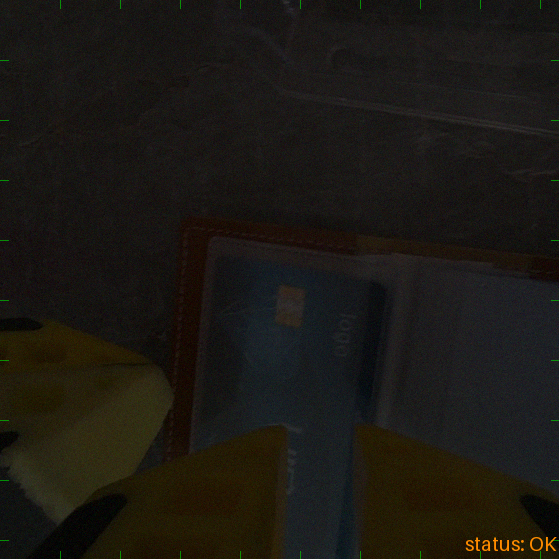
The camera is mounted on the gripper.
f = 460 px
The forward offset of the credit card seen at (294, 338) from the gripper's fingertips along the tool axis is 39 millimeters.
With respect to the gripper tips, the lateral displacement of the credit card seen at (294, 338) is 8 millimeters to the left.
